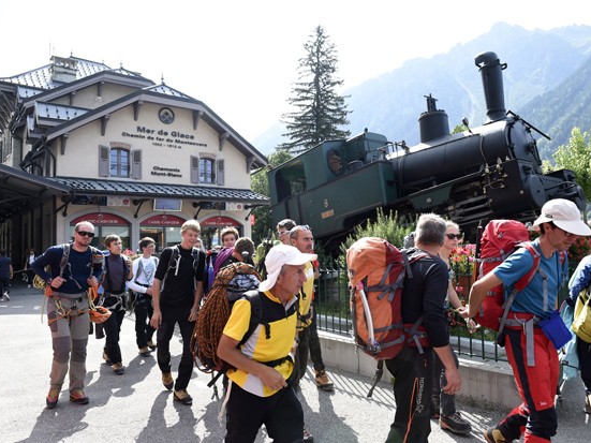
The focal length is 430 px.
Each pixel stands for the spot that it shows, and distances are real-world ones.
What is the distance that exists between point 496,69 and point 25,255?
77.3 ft

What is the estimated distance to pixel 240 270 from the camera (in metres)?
2.64

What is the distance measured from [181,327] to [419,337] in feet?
10.0

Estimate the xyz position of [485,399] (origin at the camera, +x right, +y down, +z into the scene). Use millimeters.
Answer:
(1835, 1720, 4113)

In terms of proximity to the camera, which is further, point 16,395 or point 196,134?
point 196,134

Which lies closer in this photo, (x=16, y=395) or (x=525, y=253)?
(x=525, y=253)

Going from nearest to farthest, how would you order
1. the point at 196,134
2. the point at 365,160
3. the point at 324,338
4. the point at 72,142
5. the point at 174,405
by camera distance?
the point at 174,405
the point at 324,338
the point at 365,160
the point at 72,142
the point at 196,134

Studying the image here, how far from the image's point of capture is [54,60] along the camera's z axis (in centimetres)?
2758

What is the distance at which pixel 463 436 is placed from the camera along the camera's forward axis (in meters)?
3.59

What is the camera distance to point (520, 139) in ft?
28.1

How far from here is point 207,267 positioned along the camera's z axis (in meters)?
4.96

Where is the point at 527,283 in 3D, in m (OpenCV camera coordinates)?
(1.47, 0.39, 2.69)

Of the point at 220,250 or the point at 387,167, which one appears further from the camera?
the point at 387,167

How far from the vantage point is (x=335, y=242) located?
11482 mm

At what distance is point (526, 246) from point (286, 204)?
10.3 m

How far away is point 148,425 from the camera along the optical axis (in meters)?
4.10

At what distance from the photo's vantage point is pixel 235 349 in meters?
2.33

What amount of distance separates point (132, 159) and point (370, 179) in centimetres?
1360

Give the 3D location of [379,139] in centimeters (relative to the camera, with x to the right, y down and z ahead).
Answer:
(220, -214, 1127)

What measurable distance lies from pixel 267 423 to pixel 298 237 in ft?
7.28

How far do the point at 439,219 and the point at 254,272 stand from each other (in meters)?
1.27

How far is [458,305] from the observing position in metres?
3.73

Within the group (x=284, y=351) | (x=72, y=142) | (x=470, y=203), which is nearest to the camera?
(x=284, y=351)
